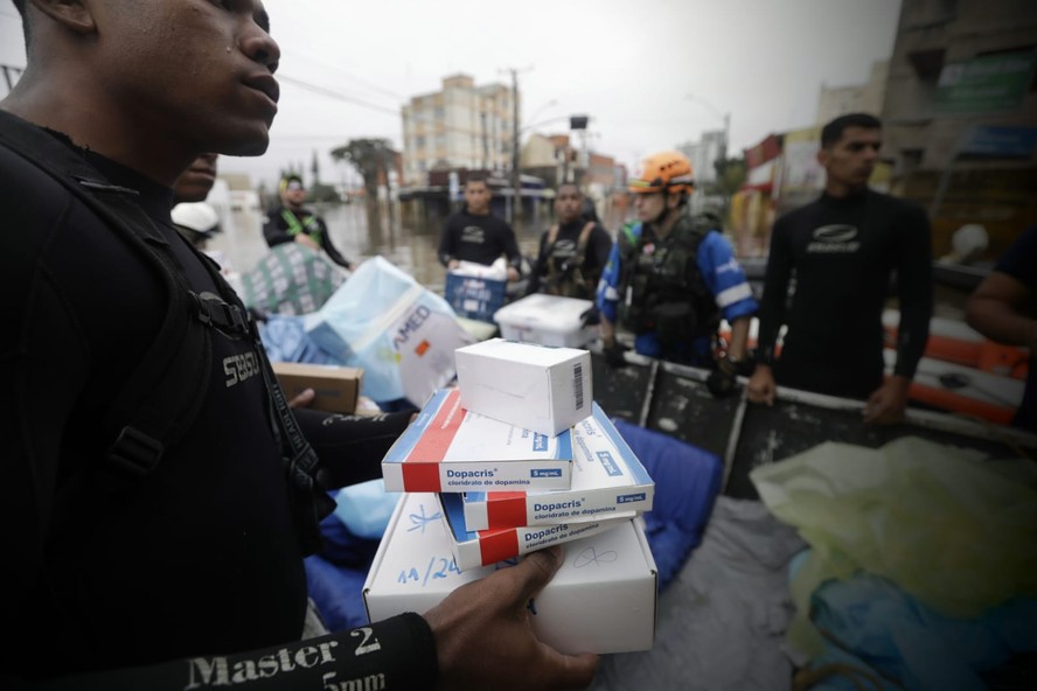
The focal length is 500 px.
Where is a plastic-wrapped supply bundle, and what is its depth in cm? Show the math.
Position in the image: (390, 333)
Opposite edges: (334, 294), (453, 376)
Span in pixels = sqrt((453 - 334)**2 + (376 - 294)**2) = 145 px
Real span ~ 25.5 cm
Depth = focal length * real span / span in pixels = 500 * 25.5 / 145 = 87.9 cm
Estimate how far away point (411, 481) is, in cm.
38.4
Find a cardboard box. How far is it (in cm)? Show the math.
Position in the image: (564, 604)
Opposite edges: (375, 557), (655, 604)
Span in pixels = sqrt((655 - 375)**2 + (604 - 557)**2) = 284 px
Real span ~ 22.6 cm
Depth = focal length * real span / span in pixels = 500 * 22.6 / 284 = 39.8 cm
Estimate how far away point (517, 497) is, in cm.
37.7
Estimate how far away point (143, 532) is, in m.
0.322
